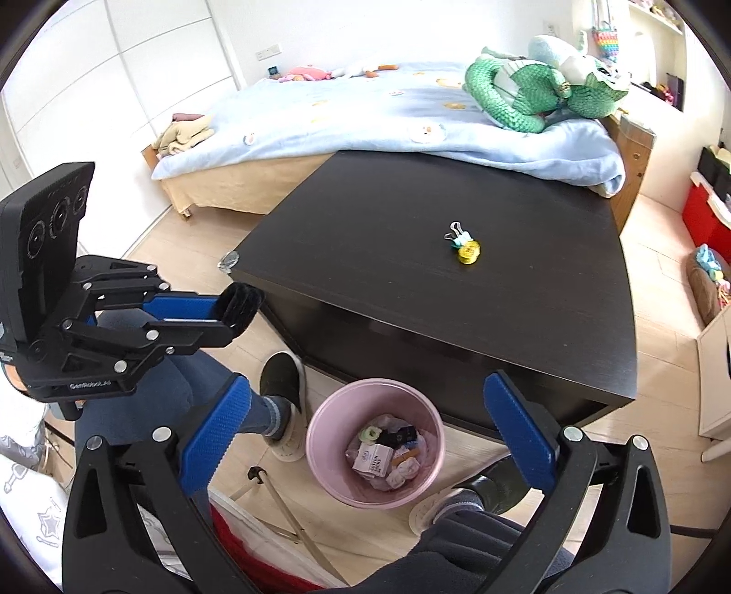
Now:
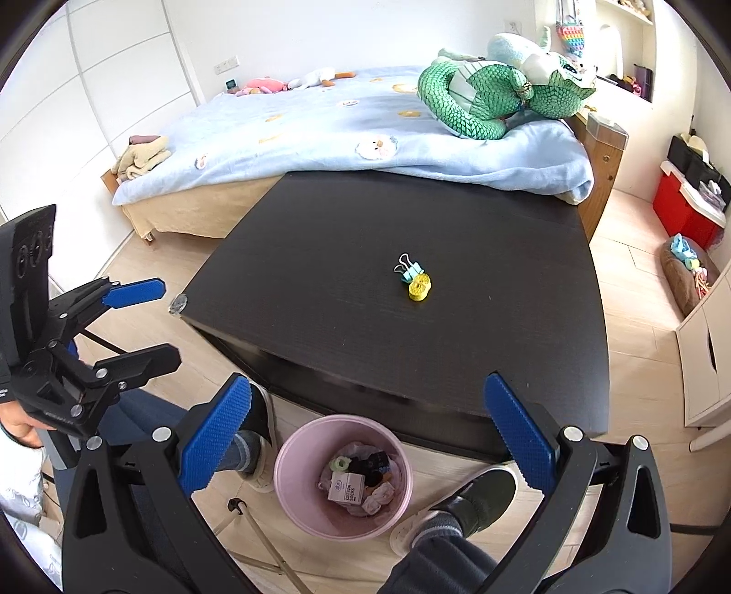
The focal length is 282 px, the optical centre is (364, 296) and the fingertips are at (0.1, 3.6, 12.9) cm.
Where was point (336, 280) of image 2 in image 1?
[389, 243]
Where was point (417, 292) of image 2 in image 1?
[467, 255]
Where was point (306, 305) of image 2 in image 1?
[361, 264]
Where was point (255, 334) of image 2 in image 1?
[309, 285]
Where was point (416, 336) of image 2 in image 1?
[466, 295]
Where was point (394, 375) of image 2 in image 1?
[445, 329]
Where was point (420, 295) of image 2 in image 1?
[470, 258]
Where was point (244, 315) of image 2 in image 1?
[299, 270]
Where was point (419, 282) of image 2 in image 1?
[469, 247]
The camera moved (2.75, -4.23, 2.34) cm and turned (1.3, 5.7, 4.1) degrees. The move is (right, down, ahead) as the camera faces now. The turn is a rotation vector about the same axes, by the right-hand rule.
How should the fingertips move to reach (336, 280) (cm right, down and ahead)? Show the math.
In image 1: (389, 243)
Lens distortion: small
With the camera's turn undone = (389, 243) rotated by (-1.3, -5.7, -4.1) degrees = (357, 249)
Disparity in y = 249 - 280 = -31 px
Pixels from centre = 249 - 296 = -47 px
Depth = (focal length × move down - pixels from centre × move ahead) / disparity = (282 × (-4.23) - (-47) × 2.34) / (-31) = (-1192.86 - (-109.98)) / (-31) = -1082.88 / (-31) = 34.9 cm
Right of the camera = (x - centre x) × depth / focal length = (336 - 364) × 34.9 / 282 = -3.5 cm
Down from the camera = (y - centre y) × depth / focal length = (280 - 296) × 34.9 / 282 = -2.0 cm
From the fingertips = (right, down, depth) - fingertips = (-3.5, -2.0, 34.9) - (0.1, 3.6, 12.9) = (-3.6, -5.6, 22.0) cm
Between the fingers? no
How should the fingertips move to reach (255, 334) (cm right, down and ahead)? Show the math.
In image 1: (309, 285)
Lens distortion: small
With the camera's turn undone = (309, 285) rotated by (-1.3, -5.7, -4.1) degrees = (279, 296)
Disparity in y = 296 - 334 = -38 px
Pixels from centre = 296 - 296 = 0 px
Depth = (focal length × move down - pixels from centre × move ahead) / disparity = (282 × (-4.23) - 0 × 2.34) / (-38) = (-1192.86 - 0) / (-38) = -1192.86 / (-38) = 31.4 cm
Right of the camera ≈ -13.0 cm
Down from the camera ≈ 4.5 cm
From the fingertips = (right, down, depth) - fingertips = (-13.0, 4.5, 31.4) - (0.1, 3.6, 12.9) = (-13.1, 0.9, 18.5) cm
Between the fingers? no
